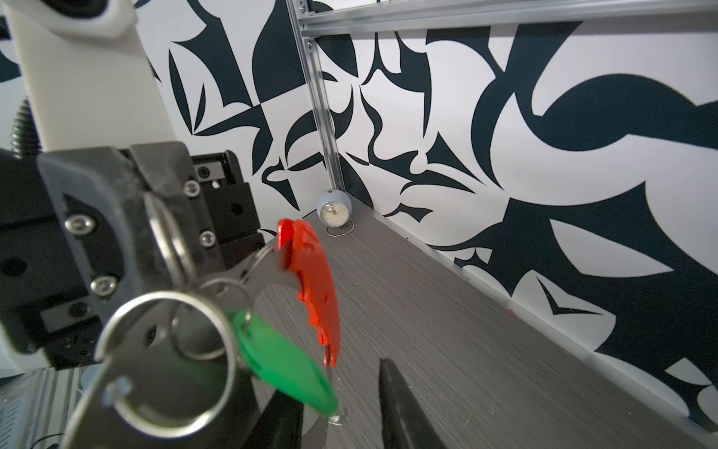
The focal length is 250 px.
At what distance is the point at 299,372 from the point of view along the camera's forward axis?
72mm

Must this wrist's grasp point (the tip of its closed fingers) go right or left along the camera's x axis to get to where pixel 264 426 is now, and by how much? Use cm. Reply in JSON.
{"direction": "left", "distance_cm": 1.9}

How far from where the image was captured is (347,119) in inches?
24.71

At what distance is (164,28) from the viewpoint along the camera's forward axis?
0.442 metres

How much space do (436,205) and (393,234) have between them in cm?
13.0

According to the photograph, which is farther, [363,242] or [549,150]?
[363,242]

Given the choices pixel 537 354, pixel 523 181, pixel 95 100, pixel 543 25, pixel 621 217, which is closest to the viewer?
pixel 95 100

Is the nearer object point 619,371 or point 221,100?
point 619,371

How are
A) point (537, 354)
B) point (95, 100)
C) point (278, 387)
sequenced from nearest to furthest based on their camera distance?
point (278, 387)
point (95, 100)
point (537, 354)

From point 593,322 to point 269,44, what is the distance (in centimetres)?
75.3

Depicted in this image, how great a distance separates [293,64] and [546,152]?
54.1 centimetres

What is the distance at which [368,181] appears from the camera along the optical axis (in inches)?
27.07

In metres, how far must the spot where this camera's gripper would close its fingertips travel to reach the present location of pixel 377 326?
0.397

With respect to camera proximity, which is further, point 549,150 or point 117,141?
point 549,150

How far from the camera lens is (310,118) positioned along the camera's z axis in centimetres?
68.1

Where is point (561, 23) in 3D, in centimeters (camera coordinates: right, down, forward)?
(21.8, -19.1, 25.1)

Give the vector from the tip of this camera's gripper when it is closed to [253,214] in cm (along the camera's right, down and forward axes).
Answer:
(-5.2, -5.8, 5.3)

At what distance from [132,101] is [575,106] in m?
0.392

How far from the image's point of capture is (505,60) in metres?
0.304

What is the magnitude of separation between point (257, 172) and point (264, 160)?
3.4cm

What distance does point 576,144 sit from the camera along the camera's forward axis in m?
0.291

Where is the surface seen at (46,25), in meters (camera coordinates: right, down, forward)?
(-0.102, -0.066, 0.086)

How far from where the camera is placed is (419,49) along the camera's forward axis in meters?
0.386

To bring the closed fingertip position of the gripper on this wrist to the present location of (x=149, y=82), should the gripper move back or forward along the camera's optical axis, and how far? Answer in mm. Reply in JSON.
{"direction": "forward", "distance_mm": 19}

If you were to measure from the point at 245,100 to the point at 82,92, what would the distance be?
53.2 centimetres

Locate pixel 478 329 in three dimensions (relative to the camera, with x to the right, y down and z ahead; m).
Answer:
(0.232, 0.163, 0.428)

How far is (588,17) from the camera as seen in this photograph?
8.51 inches
